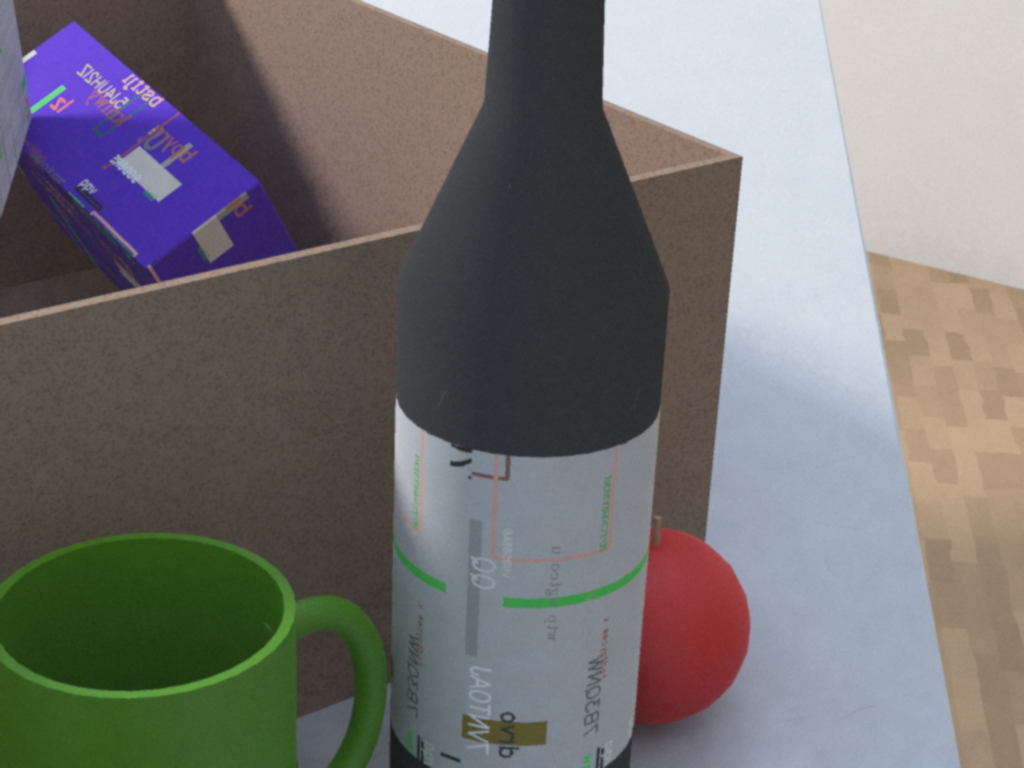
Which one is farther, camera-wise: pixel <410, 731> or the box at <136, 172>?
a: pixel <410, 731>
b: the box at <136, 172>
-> b
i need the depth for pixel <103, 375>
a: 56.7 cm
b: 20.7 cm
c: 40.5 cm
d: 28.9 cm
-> a
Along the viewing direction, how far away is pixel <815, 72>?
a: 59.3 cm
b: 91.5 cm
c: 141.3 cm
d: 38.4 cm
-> c
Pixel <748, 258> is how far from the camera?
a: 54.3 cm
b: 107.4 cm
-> b
